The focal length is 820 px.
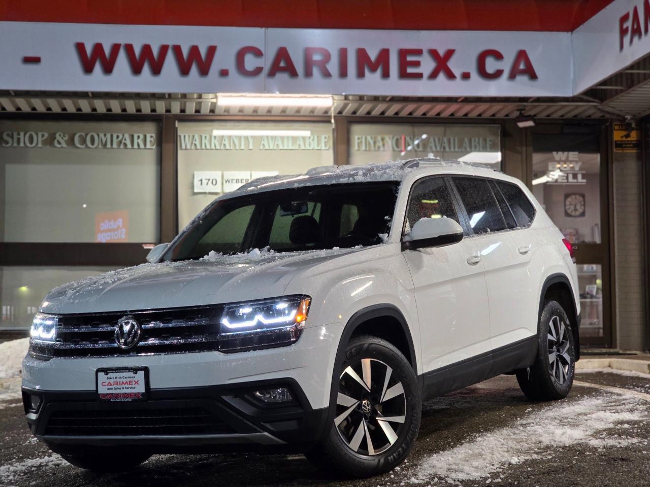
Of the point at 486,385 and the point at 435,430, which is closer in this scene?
the point at 435,430

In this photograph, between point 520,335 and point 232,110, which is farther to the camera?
point 232,110

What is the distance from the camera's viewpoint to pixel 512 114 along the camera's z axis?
12.1 meters

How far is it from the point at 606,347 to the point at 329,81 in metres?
5.86

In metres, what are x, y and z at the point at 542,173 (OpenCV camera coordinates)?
(3.30, -1.06, 12.45)

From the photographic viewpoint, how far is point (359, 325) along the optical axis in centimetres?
464

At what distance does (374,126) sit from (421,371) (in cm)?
756

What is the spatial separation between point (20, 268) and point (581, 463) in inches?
351

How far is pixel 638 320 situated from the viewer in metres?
12.3

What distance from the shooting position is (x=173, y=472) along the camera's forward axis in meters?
5.02

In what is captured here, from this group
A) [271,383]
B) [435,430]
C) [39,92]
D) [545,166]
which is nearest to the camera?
[271,383]

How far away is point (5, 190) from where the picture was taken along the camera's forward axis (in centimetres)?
1161

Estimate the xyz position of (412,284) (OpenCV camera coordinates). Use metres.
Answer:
(0.53, 0.25, 5.04)

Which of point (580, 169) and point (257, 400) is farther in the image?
point (580, 169)

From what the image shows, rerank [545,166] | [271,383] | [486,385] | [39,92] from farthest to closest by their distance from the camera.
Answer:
[545,166], [39,92], [486,385], [271,383]

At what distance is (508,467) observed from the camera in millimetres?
4738

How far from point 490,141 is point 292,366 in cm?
899

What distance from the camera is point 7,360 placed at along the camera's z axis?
30.3 feet

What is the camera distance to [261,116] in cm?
1190

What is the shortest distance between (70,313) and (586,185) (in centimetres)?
976

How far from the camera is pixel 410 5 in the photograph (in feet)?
35.0

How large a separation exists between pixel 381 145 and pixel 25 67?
504 cm

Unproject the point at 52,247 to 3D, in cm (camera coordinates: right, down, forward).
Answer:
(-384, 6, 1156)
